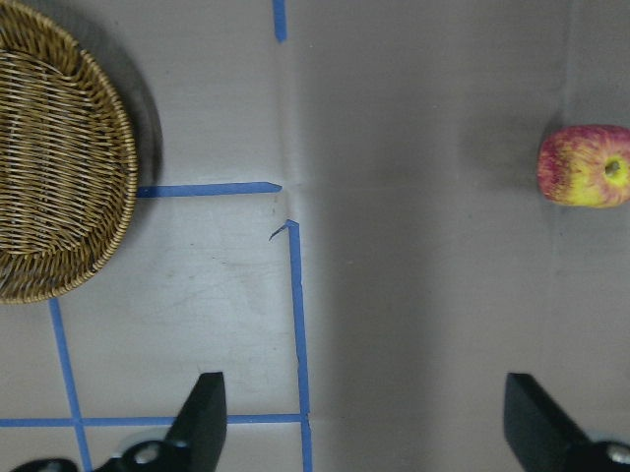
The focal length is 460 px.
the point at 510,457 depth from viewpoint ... 47 cm.
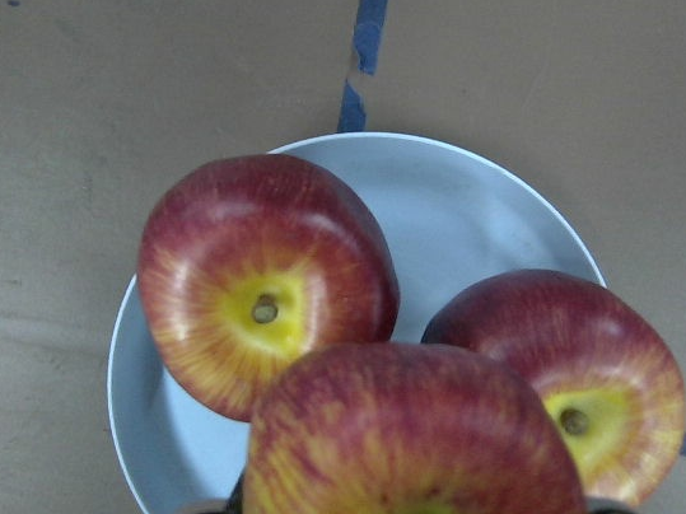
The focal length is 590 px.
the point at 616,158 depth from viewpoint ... 22 cm.
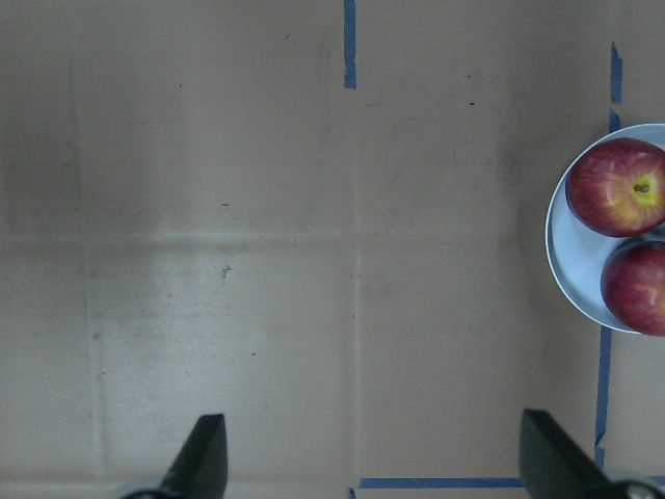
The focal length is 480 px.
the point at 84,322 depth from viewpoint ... 45 cm.
